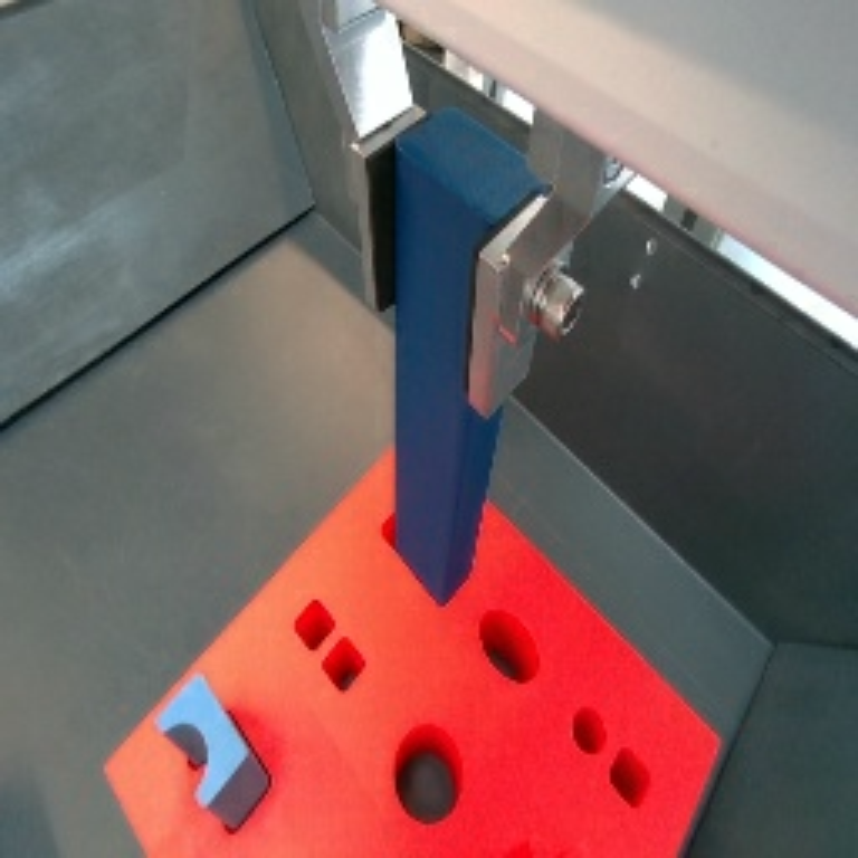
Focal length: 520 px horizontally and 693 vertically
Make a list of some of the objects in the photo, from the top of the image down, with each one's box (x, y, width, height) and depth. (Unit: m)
- red board with holes: [107, 456, 610, 402], 0.282 m
- light blue arch block: [158, 674, 110, 154], 0.224 m

